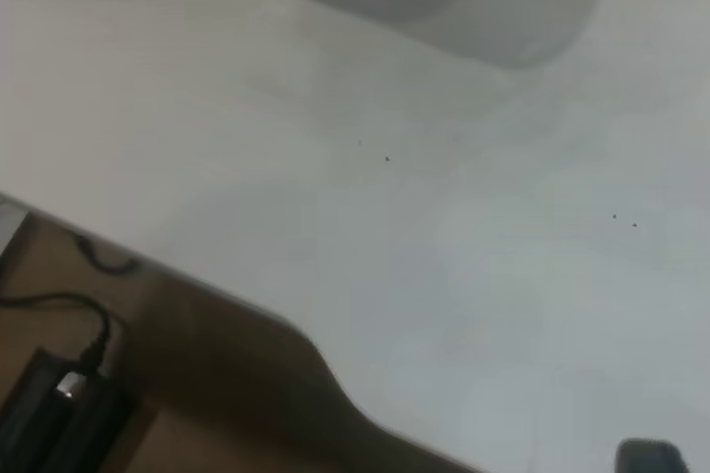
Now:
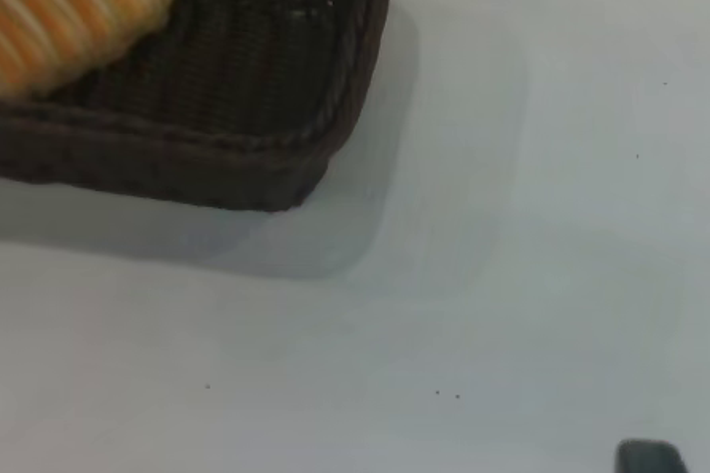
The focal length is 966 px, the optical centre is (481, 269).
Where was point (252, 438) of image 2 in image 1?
[419, 218]
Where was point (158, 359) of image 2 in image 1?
[341, 117]
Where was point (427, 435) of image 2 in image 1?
[592, 256]
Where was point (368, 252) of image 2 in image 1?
[570, 49]
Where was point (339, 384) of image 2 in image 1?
[514, 184]
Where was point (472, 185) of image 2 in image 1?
out of view
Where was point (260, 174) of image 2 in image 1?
out of view
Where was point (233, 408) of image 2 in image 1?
[405, 184]
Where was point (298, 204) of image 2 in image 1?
out of view
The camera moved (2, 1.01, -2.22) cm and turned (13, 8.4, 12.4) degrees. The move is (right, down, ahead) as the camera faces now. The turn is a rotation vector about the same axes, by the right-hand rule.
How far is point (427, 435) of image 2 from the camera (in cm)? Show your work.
Same point in image 1: (592, 256)
Lens distortion: small
Corrected for the turn = (592, 256) rotated by (-13, -8.4, -12.4) degrees = (470, 468)
Disparity in x = 470 - 427 = 43 px
Pixels from centre = 470 - 481 = -11 px
Depth = (focal length * move right - pixels from centre * move ahead) / disparity = (966 * 2 - (-11) * (-2.22)) / 43 = (1932 - 24.42) / 43 = 1907.58 / 43 = 44.4 cm
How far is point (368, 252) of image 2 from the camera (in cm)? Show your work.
Same point in image 1: (570, 49)
Lens distortion: small
Corrected for the turn = (570, 49) rotated by (-13, -8.4, -12.4) degrees = (403, 272)
Disparity in x = 403 - 368 = 35 px
Pixels from centre = 403 - 481 = -78 px
Depth = (focal length * move right - pixels from centre * move ahead) / disparity = (966 * 2 - (-78) * (-2.22)) / 35 = (1932 - 173.16) / 35 = 1758.84 / 35 = 50.3 cm
